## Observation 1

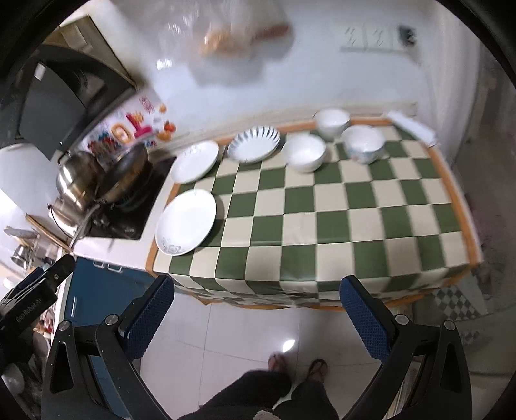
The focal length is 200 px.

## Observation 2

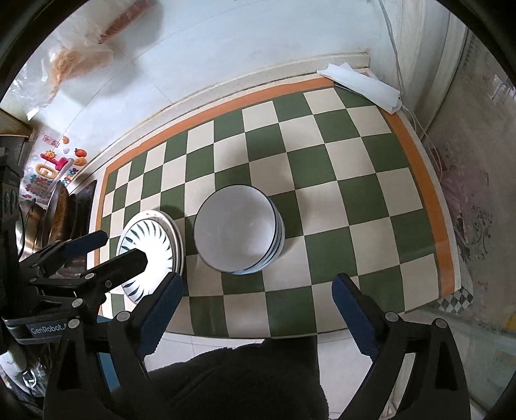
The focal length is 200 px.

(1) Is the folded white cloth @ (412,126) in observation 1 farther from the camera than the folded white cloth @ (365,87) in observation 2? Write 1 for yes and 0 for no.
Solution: 1
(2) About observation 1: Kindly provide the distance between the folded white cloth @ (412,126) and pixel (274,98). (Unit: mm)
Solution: about 464 millimeters
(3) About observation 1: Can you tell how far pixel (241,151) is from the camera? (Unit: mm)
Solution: about 625 millimeters
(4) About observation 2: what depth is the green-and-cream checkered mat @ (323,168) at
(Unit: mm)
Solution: about 316 millimeters
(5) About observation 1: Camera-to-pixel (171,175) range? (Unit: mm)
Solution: about 652 millimeters
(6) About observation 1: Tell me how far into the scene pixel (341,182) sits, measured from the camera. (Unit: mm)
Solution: about 446 millimeters
